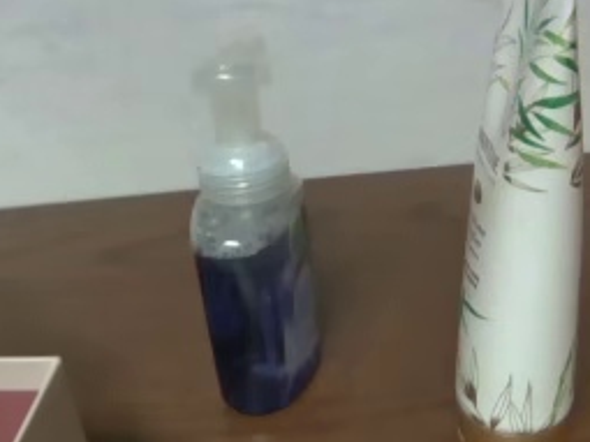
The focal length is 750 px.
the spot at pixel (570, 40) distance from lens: 24.7 cm
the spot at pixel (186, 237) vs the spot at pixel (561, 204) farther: The spot at pixel (186, 237)
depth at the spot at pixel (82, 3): 53.8 cm
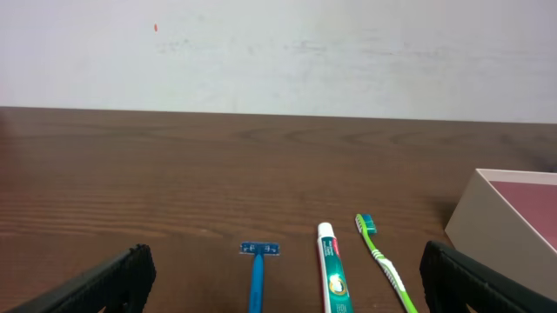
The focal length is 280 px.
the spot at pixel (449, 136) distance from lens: 56.8 cm
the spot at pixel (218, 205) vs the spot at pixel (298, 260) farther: The spot at pixel (218, 205)
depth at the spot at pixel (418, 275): 28.6 cm
